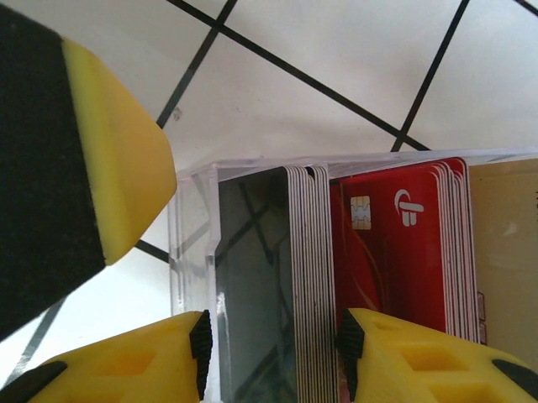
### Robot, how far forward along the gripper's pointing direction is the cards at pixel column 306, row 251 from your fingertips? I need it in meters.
~0.007 metres.

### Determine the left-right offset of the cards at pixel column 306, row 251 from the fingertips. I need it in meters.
Right: 0.008 metres.

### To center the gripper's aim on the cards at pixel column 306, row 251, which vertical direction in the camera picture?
Up.

